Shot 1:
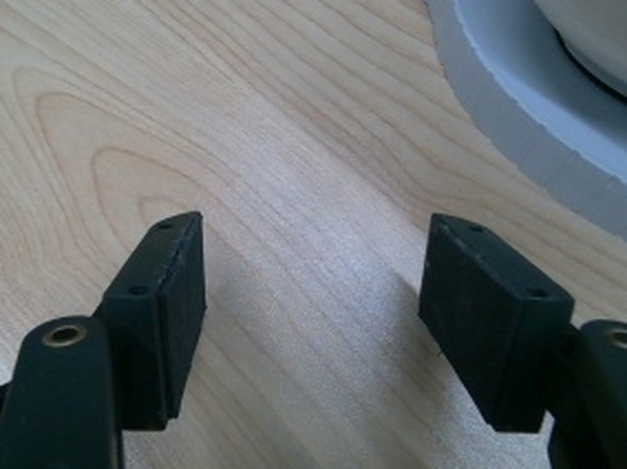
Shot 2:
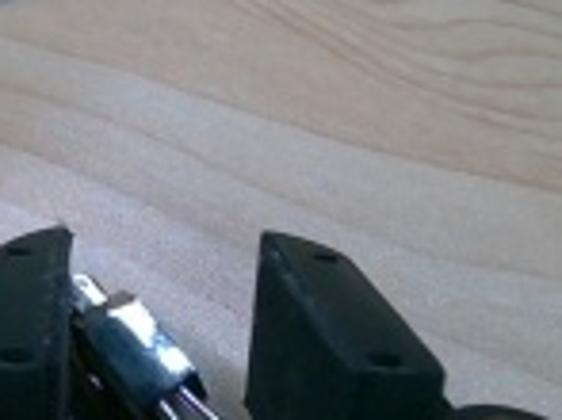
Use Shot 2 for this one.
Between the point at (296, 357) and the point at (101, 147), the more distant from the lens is the point at (101, 147).
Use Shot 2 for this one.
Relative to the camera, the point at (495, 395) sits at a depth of 123 millimetres.
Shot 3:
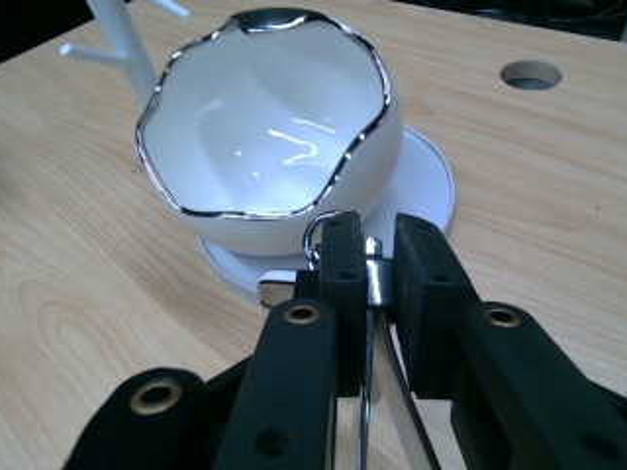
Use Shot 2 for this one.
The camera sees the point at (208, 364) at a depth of 114 millimetres.
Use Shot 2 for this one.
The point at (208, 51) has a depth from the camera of 147 millimetres.
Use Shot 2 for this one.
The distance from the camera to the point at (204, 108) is 140 millimetres.
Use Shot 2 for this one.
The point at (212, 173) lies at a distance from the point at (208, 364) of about 34 millimetres.
